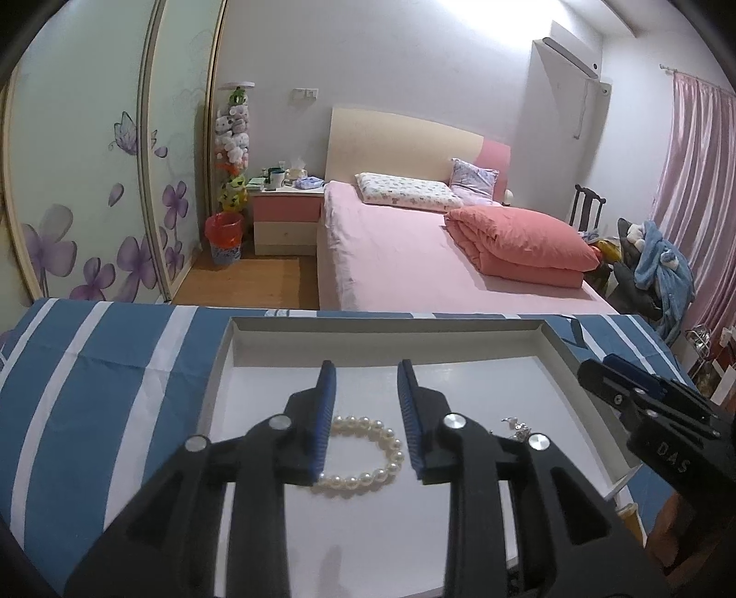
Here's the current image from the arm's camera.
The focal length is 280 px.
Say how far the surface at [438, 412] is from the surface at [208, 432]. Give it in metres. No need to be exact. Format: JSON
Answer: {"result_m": 0.14}
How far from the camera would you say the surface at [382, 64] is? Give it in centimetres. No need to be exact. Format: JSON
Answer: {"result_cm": 148}
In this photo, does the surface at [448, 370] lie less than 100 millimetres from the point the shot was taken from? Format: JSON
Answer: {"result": false}
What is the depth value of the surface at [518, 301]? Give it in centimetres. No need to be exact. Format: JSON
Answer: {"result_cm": 100}
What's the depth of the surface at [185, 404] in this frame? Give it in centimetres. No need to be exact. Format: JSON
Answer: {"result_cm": 17}
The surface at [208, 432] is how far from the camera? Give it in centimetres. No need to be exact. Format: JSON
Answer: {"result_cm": 14}
